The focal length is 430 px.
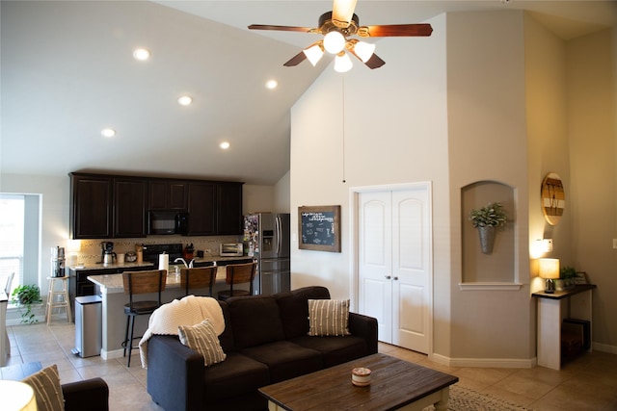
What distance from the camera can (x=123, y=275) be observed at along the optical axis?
180 inches

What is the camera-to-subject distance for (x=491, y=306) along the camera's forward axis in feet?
14.9

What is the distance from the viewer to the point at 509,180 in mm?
4504

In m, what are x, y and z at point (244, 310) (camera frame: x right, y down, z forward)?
(-0.60, 0.98, 4.01)

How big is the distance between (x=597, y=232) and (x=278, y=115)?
4640 mm

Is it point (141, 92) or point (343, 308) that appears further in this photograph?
point (141, 92)

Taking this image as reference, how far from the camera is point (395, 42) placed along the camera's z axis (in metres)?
5.24

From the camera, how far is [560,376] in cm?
423

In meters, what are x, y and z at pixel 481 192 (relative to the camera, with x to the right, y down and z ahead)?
(1.87, -0.14, 4.62)

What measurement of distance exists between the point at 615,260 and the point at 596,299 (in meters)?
0.53

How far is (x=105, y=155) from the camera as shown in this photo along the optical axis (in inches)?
260

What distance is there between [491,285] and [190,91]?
442 centimetres

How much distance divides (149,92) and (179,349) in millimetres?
3659

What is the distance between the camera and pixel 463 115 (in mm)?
4621

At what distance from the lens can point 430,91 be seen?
15.9 ft

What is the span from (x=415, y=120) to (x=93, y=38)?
3670mm

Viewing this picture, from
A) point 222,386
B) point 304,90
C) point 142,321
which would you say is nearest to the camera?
point 222,386

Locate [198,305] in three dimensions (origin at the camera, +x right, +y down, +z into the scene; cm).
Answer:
(-95, 87, 370)

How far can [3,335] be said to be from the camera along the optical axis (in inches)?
168

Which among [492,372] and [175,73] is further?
[175,73]

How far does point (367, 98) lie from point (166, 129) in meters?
3.02

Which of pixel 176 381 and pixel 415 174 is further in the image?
pixel 415 174

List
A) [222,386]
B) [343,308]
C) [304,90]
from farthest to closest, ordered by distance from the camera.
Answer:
1. [304,90]
2. [343,308]
3. [222,386]
